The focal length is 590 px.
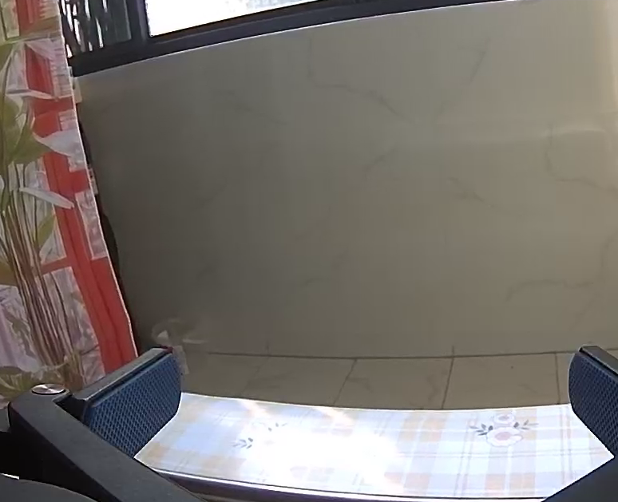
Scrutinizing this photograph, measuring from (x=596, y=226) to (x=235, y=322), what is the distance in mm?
1141

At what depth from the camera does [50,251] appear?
113.4 cm

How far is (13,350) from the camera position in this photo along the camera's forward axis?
105.9 centimetres

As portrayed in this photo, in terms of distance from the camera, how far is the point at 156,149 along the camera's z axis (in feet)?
5.983

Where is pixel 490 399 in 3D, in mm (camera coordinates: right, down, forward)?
(480, 406, 1523)

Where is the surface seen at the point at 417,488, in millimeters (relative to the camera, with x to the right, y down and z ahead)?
(103, 239, 559)

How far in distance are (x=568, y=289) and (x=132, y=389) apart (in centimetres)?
159.9

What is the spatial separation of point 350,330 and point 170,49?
1.030m

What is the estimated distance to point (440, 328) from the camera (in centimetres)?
169.2

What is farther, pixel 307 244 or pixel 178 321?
pixel 178 321

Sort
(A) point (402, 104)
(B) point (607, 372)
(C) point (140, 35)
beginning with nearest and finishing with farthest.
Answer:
(B) point (607, 372)
(A) point (402, 104)
(C) point (140, 35)

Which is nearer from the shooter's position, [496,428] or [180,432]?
[496,428]

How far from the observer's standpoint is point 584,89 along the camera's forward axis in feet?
4.409

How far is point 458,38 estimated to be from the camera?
1413 millimetres

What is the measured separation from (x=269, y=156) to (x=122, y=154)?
20.88 inches

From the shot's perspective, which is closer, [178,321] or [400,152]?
[400,152]

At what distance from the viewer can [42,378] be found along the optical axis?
1110 millimetres

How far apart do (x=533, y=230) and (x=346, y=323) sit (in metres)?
0.623

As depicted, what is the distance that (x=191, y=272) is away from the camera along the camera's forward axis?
6.315 feet

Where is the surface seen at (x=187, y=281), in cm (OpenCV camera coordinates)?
(-40.2, 10.2, 194.3)

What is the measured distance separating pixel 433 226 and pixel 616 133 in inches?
21.85

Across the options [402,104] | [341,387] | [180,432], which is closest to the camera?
[180,432]

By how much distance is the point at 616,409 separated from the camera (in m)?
0.100
